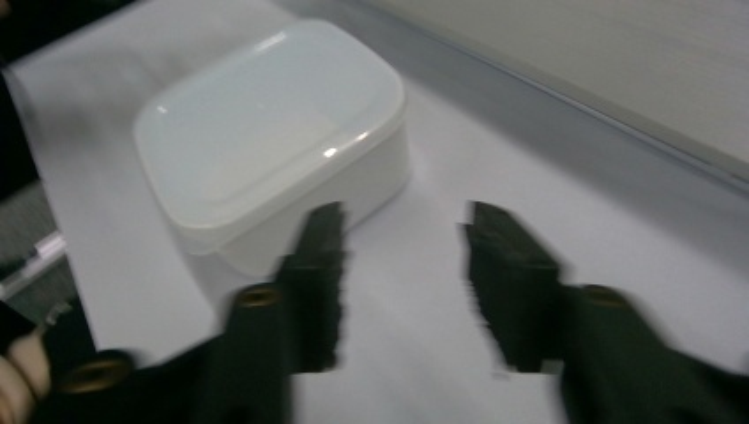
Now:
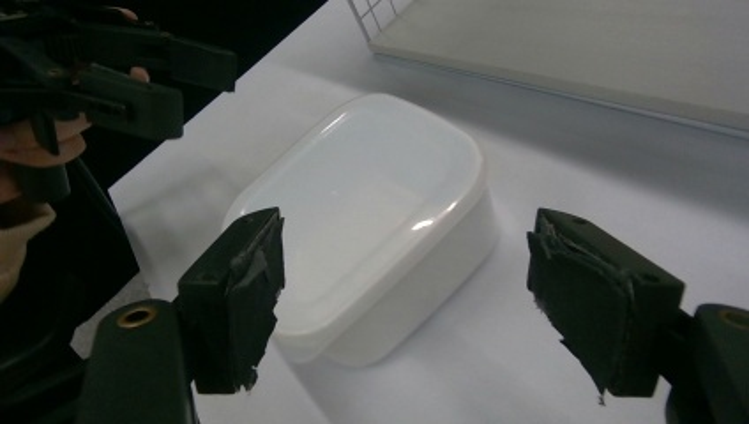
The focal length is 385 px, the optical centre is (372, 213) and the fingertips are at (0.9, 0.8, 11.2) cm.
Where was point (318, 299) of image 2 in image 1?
[225, 200]
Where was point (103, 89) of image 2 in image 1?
out of view
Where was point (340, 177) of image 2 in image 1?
[268, 93]
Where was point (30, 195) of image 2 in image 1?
out of view
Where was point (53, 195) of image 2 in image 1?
out of view
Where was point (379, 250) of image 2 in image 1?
[288, 166]
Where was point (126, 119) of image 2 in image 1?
out of view
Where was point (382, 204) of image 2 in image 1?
[300, 125]
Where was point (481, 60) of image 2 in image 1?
[427, 15]
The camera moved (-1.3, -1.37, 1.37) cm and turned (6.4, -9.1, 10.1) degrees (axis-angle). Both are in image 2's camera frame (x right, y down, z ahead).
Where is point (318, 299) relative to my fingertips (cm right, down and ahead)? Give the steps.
In image 1: (225, 200)
Lens distortion: small
Corrected for the turn = (225, 200) rotated by (-6.4, 9.1, -10.1) degrees = (294, 262)
Shift in y = 262 - 299 = -37 px
Pixels from centre = 262 - 213 = 49 px
Depth = (focal length · move down - pixels from centre · move ahead) / shift = (385 · (-1.37) - 49 · 1.37) / (-37) = (-527.45 - 67.13) / (-37) = -594.58 / (-37) = 16.1 cm
Right of the camera = (x - centre x) · depth / focal length = (318 - 372) · 16.1 / 385 = -2.3 cm
Down from the camera = (y - centre y) · depth / focal length = (299 - 213) · 16.1 / 385 = 3.6 cm
Offset = (right, down, depth) - fingertips = (-2.3, 3.6, 16.1) - (0.9, 0.8, 11.2) = (-3.2, 2.8, 4.9) cm
Between the fingers? no
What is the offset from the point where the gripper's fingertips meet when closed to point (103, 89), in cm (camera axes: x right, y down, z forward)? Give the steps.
In image 1: out of view, so can't triangulate
Estimated depth ≈ 15.6 cm
Right of the camera ≈ -11.1 cm
Down from the camera ≈ -5.1 cm
Offset = (right, down, depth) - fingertips = (-11.1, -5.1, 15.6) - (0.9, 0.8, 11.2) = (-12.0, -5.9, 4.4) cm
Between the fingers? no
